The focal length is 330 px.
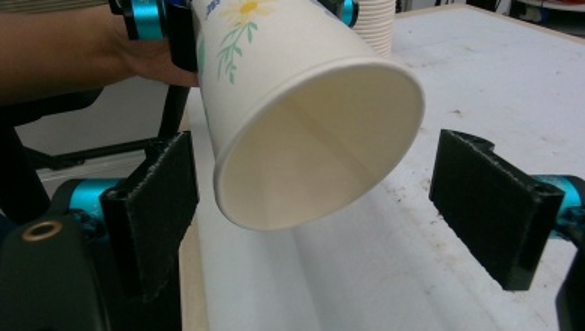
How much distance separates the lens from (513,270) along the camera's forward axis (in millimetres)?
77

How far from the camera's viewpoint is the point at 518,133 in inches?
11.34

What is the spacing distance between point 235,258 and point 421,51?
383 mm

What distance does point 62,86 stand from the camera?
29.5 cm

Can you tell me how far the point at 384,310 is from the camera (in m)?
0.176

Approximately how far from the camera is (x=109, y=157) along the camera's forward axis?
146.5 centimetres

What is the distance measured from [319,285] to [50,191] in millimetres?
1474

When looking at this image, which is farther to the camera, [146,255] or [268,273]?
[268,273]

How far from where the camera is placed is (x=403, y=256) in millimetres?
201

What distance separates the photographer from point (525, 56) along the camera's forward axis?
1.346 ft

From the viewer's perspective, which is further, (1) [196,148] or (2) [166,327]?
(1) [196,148]

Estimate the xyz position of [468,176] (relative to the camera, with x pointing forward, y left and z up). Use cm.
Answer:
(9.3, -5.0, -0.3)

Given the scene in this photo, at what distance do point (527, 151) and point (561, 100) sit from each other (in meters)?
0.106

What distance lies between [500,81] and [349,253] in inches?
11.42

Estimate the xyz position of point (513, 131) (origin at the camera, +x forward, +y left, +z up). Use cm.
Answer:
(29.0, -19.5, 3.0)

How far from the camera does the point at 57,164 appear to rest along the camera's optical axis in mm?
1385

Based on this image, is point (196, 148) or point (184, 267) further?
point (196, 148)

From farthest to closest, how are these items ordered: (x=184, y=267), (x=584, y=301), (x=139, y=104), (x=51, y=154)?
(x=139, y=104) → (x=51, y=154) → (x=184, y=267) → (x=584, y=301)

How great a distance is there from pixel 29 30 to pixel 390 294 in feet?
1.127

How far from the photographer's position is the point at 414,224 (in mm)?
219

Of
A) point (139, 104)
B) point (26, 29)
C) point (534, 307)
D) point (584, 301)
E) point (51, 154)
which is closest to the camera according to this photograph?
point (584, 301)

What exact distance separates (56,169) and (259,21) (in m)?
1.643

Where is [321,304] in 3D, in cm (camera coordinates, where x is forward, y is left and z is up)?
(18.1, -1.6, -7.8)
